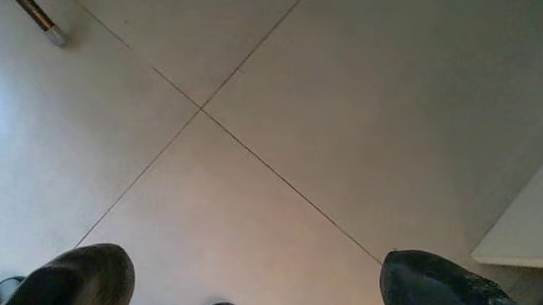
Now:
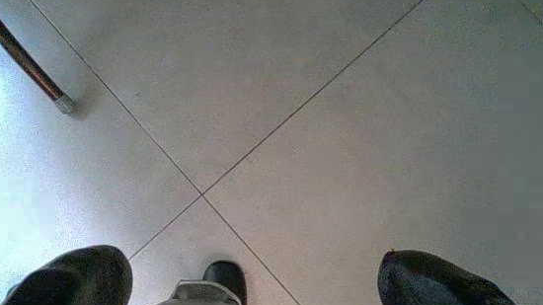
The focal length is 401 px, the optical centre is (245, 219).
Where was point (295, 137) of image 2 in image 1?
[283, 45]
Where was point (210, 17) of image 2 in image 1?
out of view
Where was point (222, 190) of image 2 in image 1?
[220, 102]
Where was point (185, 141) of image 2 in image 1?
[178, 60]
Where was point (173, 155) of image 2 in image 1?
[168, 74]
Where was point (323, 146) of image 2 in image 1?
[310, 50]
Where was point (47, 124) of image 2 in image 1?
[40, 60]
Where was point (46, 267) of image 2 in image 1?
on the gripper
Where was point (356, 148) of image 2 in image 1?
[342, 48]
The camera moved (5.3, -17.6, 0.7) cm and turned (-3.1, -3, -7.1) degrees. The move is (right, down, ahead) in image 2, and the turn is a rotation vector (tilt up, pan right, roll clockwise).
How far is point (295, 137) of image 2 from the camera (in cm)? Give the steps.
Same point in image 1: (283, 45)
Lens distortion: small
With the camera's turn undone = (283, 45) rotated by (3.1, 3, 7.1) degrees = (329, 25)
Parallax in y = 25 - 137 = -112 px
Pixels from centre = 25 - 219 = -194 px
Depth = (focal length * move down - pixels from centre * move ahead) / parallax = (401 * (-17.6) - (-194) * 0.7) / (-112) = (-7057.6 - (-135.8)) / (-112) = -6921.8 / (-112) = 61.8 cm
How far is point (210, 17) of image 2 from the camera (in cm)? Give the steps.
Same point in image 1: out of view, so can't triangulate
Estimated depth ≈ 61.2 cm
